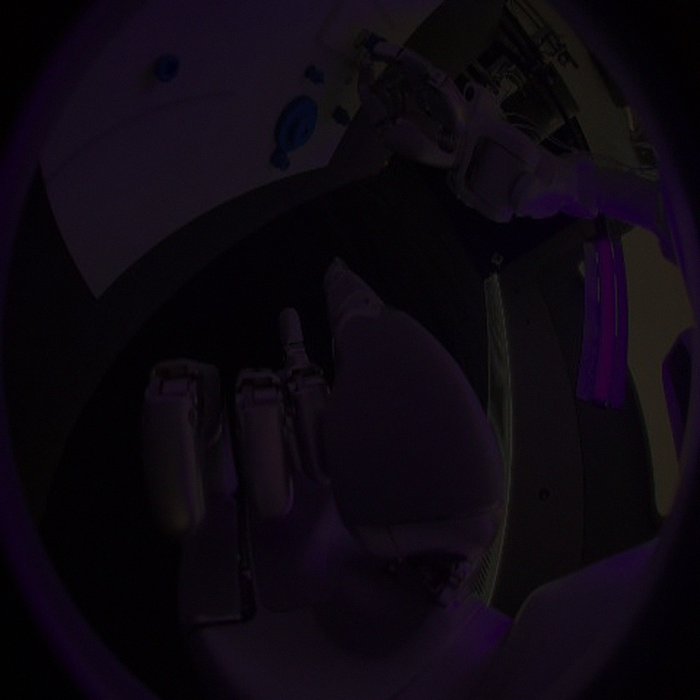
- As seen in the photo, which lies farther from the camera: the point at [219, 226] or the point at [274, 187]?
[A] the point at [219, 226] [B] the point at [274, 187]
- [B] the point at [274, 187]
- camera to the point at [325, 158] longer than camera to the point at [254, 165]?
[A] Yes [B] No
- [A] Yes
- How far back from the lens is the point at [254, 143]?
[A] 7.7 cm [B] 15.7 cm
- [B] 15.7 cm
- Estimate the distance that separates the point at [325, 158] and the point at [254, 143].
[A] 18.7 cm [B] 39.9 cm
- [A] 18.7 cm
